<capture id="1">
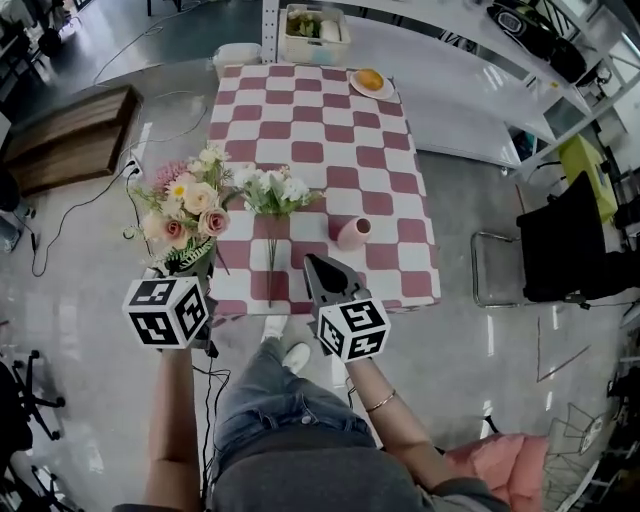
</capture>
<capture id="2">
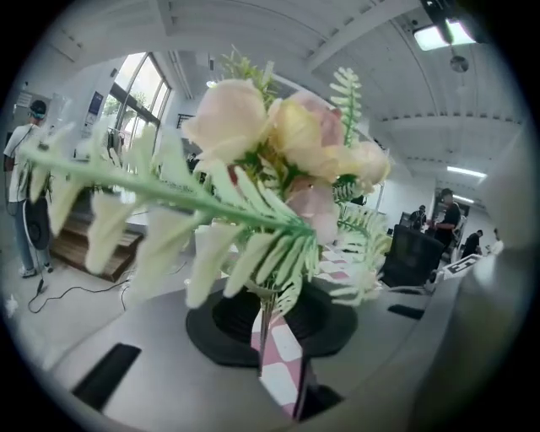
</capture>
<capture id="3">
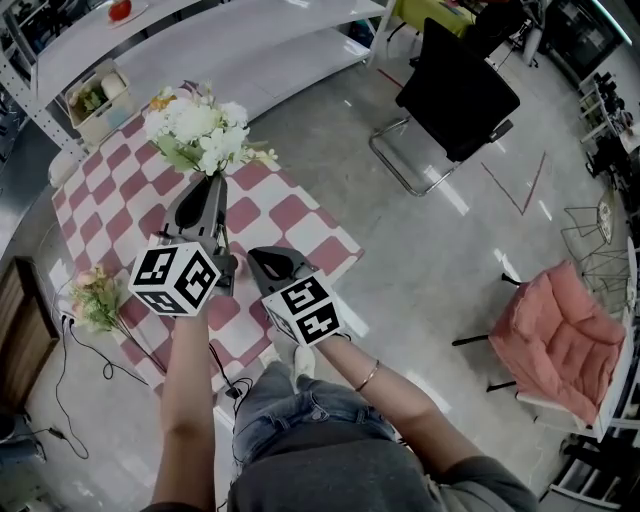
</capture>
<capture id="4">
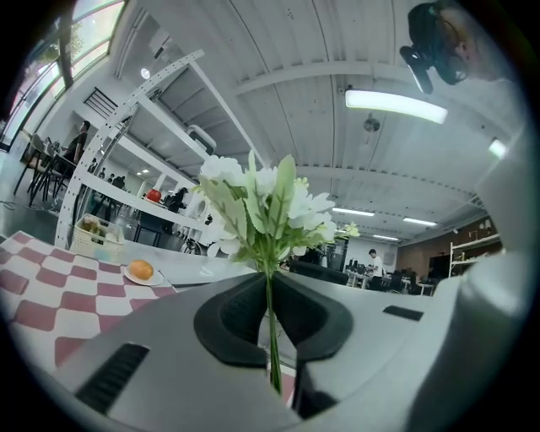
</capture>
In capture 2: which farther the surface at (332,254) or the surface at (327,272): the surface at (332,254)
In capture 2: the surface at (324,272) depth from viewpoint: 406 mm
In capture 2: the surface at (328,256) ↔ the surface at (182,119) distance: 7143 mm
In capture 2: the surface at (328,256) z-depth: 544 mm
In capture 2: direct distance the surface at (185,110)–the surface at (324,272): 7301 mm
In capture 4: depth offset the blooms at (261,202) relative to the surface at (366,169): -2062 mm
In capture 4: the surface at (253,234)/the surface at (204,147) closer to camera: the surface at (253,234)
